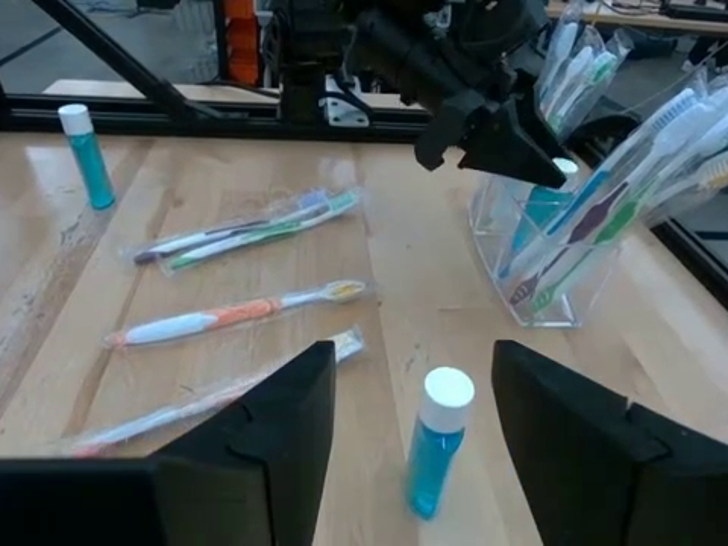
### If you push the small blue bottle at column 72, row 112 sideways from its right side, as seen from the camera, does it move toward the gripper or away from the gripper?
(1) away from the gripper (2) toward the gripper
1

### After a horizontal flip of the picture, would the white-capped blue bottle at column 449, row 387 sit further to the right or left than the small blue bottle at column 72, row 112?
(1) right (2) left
2

